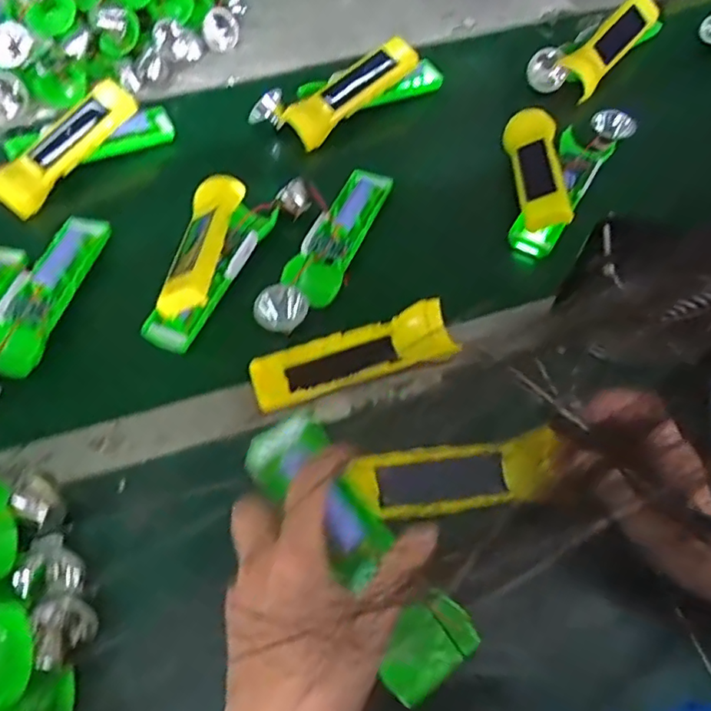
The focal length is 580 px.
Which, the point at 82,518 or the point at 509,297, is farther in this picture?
the point at 509,297

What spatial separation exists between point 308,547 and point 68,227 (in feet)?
1.343

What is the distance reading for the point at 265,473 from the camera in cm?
34.8

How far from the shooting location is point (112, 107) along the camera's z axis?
0.589 metres

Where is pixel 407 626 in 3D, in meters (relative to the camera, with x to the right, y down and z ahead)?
(0.028, 0.145, 0.311)

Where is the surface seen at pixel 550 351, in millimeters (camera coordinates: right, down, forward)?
(162, -3, 481)

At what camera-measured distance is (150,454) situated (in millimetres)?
438

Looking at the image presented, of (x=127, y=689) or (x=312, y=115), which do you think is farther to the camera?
(x=312, y=115)

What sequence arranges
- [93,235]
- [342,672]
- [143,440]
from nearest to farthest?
[342,672]
[143,440]
[93,235]

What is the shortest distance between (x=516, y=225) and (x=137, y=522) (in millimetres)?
406

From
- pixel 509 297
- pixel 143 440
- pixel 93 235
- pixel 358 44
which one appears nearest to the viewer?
pixel 143 440

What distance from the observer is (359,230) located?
52.8 centimetres

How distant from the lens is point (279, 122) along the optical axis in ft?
2.024

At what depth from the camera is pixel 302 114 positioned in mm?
586

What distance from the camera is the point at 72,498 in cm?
41.3

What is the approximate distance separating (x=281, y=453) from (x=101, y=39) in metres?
0.572

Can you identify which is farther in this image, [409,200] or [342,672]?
[409,200]

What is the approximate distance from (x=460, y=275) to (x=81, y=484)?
1.346 ft

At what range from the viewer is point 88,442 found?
0.445 metres

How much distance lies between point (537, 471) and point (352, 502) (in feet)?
0.496

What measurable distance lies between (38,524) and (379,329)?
27.6 centimetres

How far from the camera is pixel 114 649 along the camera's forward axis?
1.278 feet

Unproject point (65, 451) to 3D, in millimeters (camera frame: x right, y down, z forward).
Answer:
(-219, 72, 439)
